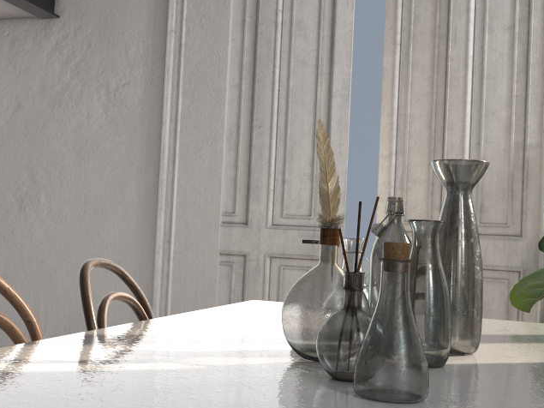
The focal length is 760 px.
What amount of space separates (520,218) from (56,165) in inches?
118

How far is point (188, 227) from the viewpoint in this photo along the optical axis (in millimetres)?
4828

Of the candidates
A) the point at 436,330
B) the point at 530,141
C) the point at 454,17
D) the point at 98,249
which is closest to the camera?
the point at 436,330

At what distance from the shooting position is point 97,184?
16.5 feet

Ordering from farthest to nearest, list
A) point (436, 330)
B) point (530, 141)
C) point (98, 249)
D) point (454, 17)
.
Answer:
1. point (98, 249)
2. point (454, 17)
3. point (530, 141)
4. point (436, 330)

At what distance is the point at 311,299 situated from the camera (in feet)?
4.25

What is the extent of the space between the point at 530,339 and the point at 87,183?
3.72m

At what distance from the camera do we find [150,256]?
489 cm

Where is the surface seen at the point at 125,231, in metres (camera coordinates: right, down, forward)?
(-0.97, 0.18, 4.95)

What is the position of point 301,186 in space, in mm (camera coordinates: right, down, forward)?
(181, -107, 4671)

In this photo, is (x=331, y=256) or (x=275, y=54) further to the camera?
(x=275, y=54)

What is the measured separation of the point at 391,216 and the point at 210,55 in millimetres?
3553

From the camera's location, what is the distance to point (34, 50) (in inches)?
207

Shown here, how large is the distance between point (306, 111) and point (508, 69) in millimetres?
1180

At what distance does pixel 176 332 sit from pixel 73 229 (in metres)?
3.65

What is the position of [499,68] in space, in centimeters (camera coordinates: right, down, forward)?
(130, -78, 447)

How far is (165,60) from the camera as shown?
489cm

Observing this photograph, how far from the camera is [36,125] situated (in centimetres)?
520

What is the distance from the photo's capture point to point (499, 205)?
442 centimetres

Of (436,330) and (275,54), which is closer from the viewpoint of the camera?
(436,330)

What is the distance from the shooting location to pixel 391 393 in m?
1.00

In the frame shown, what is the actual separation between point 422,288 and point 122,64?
4.06 metres

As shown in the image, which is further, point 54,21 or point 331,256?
point 54,21
